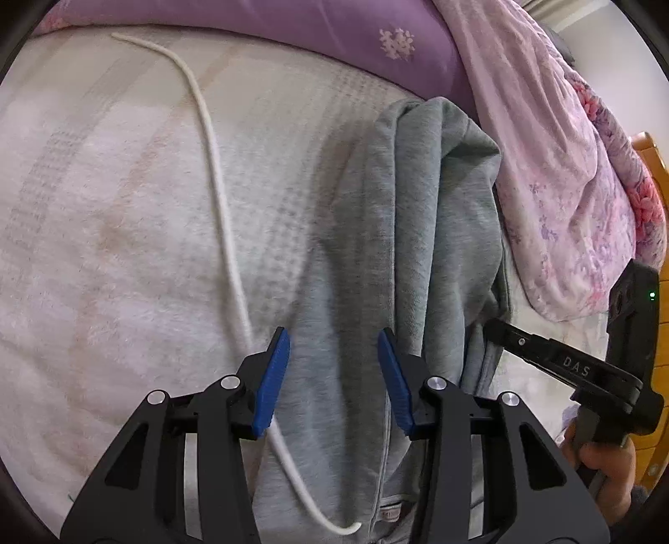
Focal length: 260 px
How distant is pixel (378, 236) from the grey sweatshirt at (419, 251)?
0.019 m.
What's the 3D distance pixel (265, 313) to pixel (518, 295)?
0.267 m.
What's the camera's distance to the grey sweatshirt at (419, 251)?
0.106 m.
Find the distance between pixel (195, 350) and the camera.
0.119 m.
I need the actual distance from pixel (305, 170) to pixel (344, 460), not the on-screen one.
0.184 m.
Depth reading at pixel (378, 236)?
0.108 m.
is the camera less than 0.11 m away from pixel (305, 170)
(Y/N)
N.
